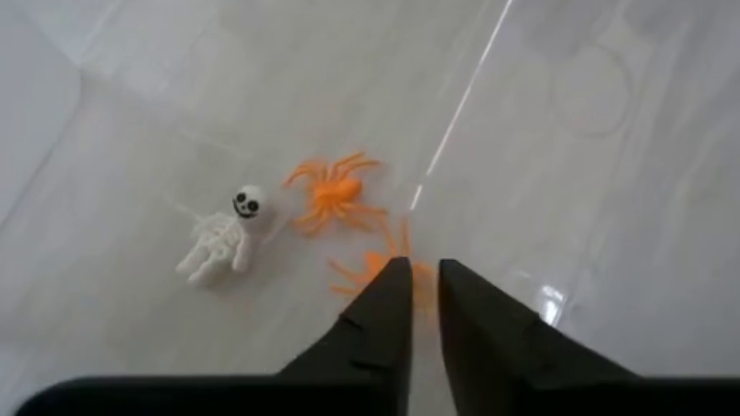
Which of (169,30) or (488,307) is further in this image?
(169,30)

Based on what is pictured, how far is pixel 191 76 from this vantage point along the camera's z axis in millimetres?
171

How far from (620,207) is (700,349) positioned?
0.043 meters

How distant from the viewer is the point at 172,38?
0.582 feet

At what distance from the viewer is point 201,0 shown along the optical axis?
7.13 inches

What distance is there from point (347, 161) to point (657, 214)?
9.5 cm

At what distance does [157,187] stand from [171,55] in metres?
0.053

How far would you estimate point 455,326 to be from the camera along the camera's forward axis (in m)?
0.085

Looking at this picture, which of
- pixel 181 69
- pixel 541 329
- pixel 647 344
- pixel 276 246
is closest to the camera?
pixel 541 329

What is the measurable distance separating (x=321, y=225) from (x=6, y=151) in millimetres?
124

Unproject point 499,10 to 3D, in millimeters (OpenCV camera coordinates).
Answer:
(46, -70, 161)

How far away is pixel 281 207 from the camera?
0.492 ft

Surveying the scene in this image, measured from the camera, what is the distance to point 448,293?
0.292 ft

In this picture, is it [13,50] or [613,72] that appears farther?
[13,50]

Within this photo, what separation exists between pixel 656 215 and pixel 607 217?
1.4cm

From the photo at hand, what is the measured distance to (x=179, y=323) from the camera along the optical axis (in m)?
0.144

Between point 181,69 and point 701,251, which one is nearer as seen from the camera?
point 701,251

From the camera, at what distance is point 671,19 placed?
0.150 meters

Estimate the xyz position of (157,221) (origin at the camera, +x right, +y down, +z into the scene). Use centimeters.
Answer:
(-7.0, 0.4, 15.5)

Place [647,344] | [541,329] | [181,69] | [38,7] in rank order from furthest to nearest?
[38,7], [181,69], [647,344], [541,329]

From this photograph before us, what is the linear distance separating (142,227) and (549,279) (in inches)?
5.10

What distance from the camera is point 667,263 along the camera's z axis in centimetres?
12.8

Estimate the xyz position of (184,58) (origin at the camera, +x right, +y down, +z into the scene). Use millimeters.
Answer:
(-69, -56, 174)
